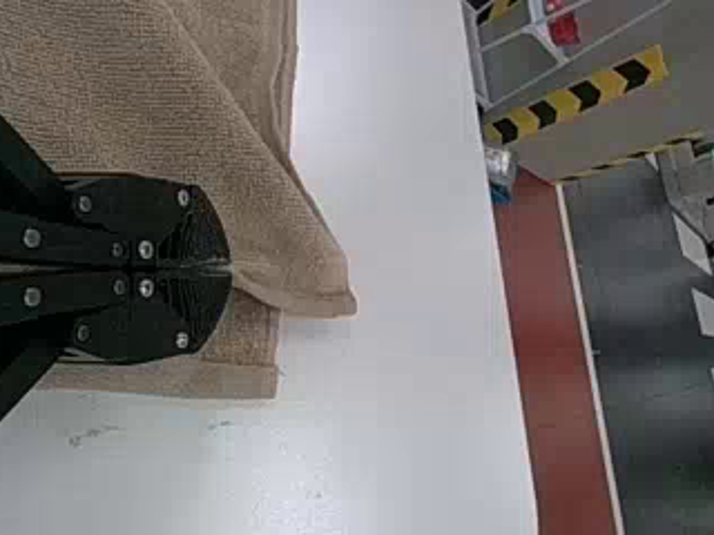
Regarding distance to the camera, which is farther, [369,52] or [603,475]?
[603,475]

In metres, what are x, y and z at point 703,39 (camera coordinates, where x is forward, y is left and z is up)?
(1.632, -1.246, 0.823)

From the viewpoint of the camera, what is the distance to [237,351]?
0.225 m

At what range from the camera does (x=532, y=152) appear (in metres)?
2.359

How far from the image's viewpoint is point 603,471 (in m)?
2.470

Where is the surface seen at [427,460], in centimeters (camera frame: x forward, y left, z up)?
(30.1, -4.4, -12.1)

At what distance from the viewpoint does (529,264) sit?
94.55 inches

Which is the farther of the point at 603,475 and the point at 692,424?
the point at 692,424

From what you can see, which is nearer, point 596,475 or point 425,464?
point 425,464

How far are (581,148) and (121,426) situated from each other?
2.543m

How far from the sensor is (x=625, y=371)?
121.16 inches

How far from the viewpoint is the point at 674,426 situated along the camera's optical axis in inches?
141.47

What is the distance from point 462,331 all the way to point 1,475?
0.276 meters

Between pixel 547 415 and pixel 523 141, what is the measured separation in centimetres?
129.0

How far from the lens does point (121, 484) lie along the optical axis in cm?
18.4

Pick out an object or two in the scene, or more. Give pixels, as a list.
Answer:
- towel [114, 101]

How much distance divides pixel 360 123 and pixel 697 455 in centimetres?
490.0

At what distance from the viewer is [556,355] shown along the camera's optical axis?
2.387 m
